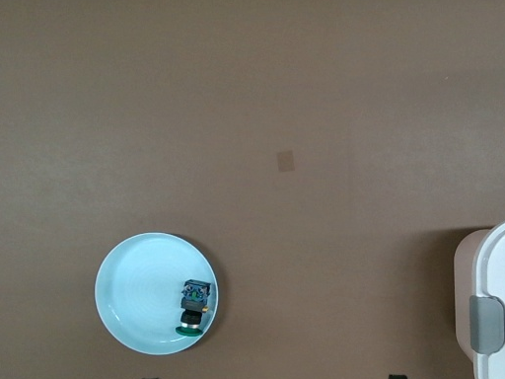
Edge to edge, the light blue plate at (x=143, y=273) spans 7 inches.
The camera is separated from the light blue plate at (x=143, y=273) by 23 inches.
